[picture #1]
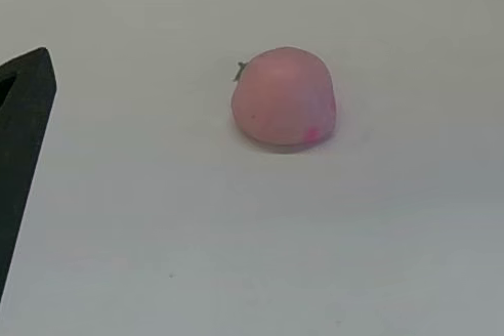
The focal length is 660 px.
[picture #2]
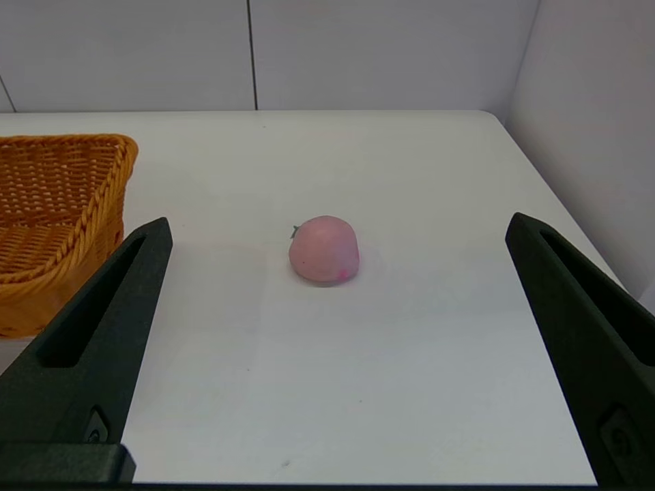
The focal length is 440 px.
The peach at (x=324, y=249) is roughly 0.063m across.
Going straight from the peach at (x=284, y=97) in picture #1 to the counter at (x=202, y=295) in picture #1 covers 0.120m.
